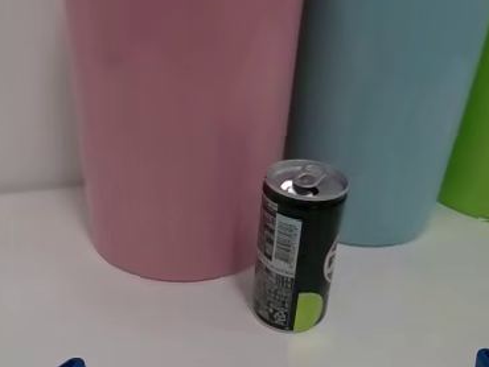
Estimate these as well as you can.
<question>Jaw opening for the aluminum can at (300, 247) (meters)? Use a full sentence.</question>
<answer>The span of the aluminum can at (300, 247) from edge to edge is 0.049 m.</answer>
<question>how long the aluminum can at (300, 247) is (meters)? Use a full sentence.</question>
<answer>Lengthwise, the aluminum can at (300, 247) comes in at around 0.113 m.</answer>
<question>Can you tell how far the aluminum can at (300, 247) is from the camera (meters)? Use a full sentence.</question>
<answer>From the lens, the aluminum can at (300, 247) is about 0.312 m away.</answer>
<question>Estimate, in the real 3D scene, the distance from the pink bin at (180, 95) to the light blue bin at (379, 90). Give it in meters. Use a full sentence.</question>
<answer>The real-world distance between the pink bin at (180, 95) and the light blue bin at (379, 90) is approximately 0.150 m.</answer>
